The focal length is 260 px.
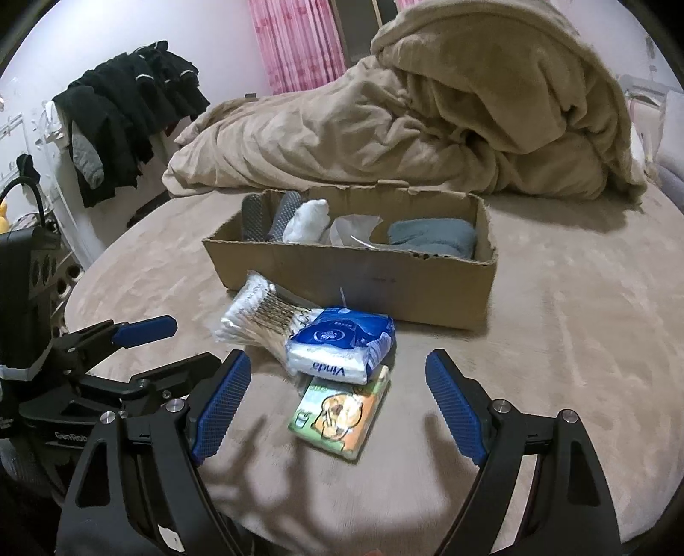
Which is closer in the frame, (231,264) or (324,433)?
(324,433)

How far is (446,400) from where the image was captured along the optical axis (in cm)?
9.0

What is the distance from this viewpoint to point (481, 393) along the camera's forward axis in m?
0.08

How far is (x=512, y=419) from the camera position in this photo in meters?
0.06

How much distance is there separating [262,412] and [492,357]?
0.18 m

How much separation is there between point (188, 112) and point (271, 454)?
1976 millimetres

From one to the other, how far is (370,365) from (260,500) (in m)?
0.13

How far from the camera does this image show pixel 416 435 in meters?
0.14

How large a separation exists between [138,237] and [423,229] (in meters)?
0.65

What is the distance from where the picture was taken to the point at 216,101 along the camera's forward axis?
6.217 ft

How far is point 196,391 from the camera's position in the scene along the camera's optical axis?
0.08 m

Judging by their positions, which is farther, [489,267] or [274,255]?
[274,255]

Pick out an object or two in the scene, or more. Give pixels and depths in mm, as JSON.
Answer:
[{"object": "open cardboard box", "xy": [364, 273], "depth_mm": 185}, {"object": "orange-green packet", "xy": [342, 415], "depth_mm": 143}, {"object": "bunched tan duvet", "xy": [427, 115], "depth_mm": 354}, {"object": "grey cloth", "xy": [432, 235], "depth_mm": 230}, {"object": "blue Vinda tissue pack", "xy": [342, 347], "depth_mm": 153}]

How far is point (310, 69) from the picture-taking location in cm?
213.3

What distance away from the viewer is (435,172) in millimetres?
370

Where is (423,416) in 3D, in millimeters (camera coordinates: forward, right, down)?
(151, 57, 90)

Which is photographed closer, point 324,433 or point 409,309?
point 324,433

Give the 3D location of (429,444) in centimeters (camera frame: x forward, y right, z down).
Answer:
(13.6, 5.8, 10.3)
